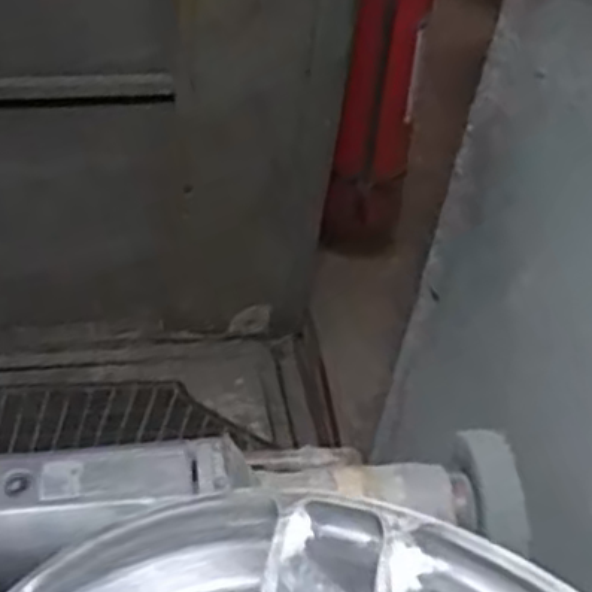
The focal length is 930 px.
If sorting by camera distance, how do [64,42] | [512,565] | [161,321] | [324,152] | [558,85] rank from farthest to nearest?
[161,321]
[324,152]
[64,42]
[558,85]
[512,565]

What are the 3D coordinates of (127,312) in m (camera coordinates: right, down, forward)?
(-0.304, 0.029, 1.662)

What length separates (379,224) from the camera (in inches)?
66.62

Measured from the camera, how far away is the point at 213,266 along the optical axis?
5.380 feet

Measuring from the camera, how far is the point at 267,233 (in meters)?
1.617

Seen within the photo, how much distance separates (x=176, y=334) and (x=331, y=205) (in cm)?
36.0

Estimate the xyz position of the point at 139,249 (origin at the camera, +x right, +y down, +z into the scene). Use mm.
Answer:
(-272, -81, 1600)

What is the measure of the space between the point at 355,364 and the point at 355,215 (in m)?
0.638

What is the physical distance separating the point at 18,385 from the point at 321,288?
70.4cm

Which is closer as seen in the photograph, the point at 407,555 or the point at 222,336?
the point at 407,555

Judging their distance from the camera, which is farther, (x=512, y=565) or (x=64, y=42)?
(x=64, y=42)

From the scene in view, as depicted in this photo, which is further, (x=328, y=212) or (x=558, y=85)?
(x=328, y=212)

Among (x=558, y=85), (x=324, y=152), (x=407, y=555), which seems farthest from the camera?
(x=324, y=152)

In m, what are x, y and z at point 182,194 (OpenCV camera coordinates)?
(-0.190, -0.170, 1.543)

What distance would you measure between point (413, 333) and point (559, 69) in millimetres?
375

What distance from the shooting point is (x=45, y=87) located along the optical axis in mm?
1315

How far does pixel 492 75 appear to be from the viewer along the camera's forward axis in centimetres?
83.3

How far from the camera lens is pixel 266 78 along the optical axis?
140.2 cm

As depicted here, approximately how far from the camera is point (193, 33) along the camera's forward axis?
4.262 feet

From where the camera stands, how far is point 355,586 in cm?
34.4

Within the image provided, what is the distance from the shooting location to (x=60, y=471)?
0.608 metres

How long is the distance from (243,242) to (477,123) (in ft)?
2.629

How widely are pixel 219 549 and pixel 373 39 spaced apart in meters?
1.115
